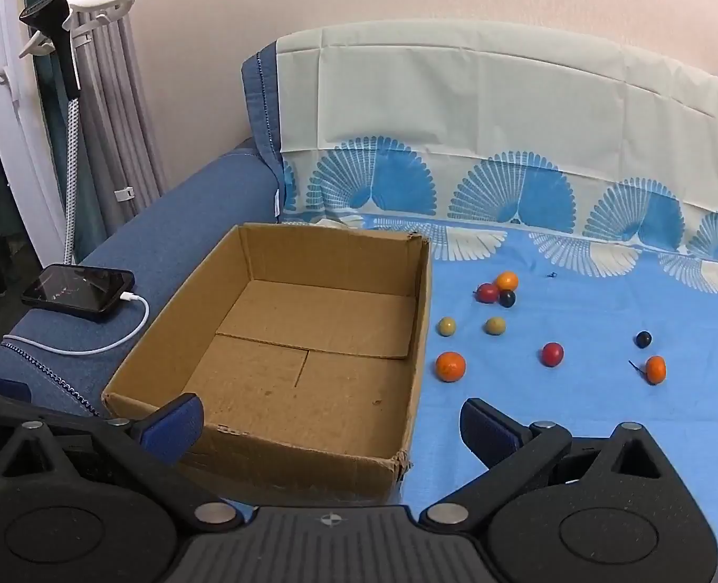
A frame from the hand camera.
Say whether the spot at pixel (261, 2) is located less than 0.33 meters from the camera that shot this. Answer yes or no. no
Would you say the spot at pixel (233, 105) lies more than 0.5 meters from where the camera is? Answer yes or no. yes
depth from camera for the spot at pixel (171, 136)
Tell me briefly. 1.031 meters from the camera.
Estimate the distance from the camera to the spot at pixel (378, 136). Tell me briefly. About 0.750 meters from the camera.
